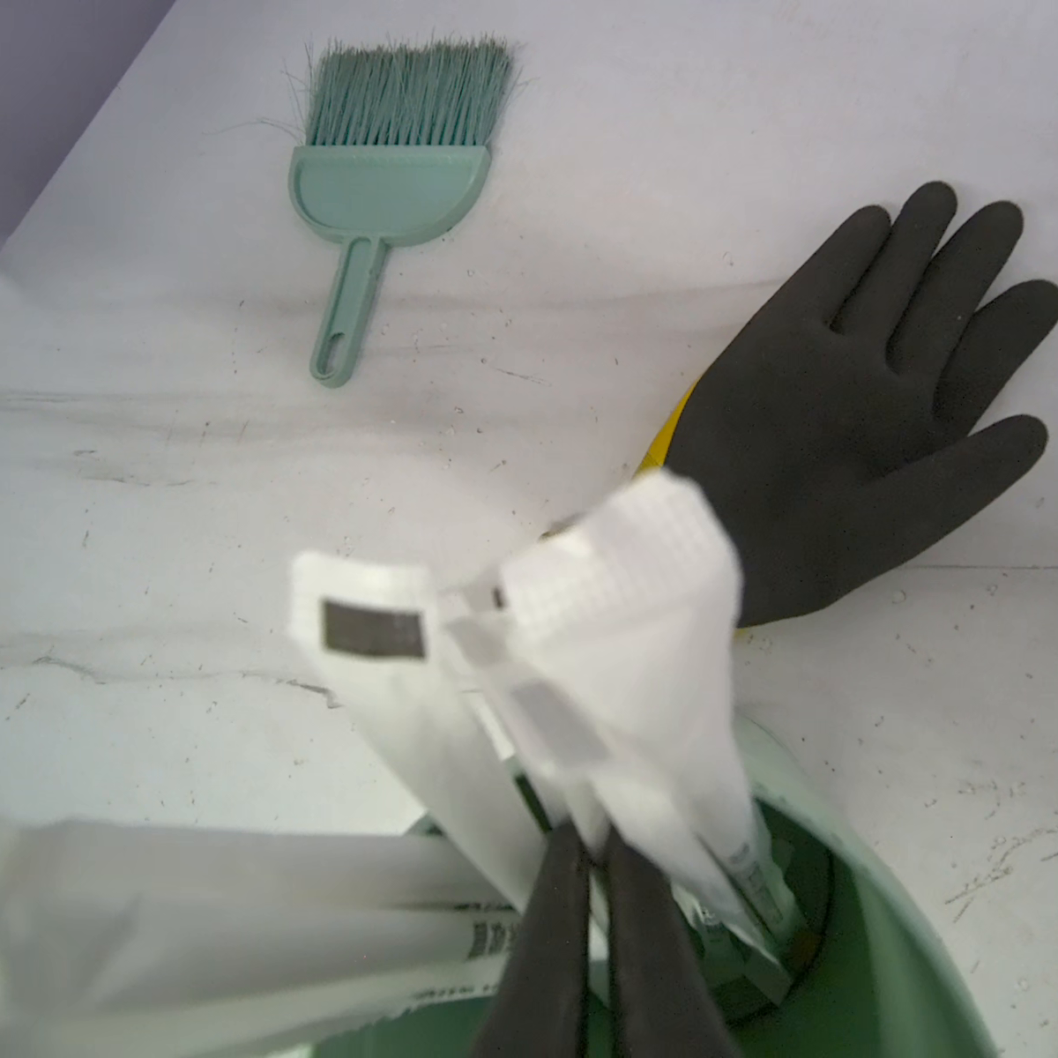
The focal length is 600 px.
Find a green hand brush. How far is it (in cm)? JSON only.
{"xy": [388, 163], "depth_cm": 32.7}
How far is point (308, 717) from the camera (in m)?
0.273
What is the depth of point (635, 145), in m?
0.306
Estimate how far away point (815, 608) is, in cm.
22.1
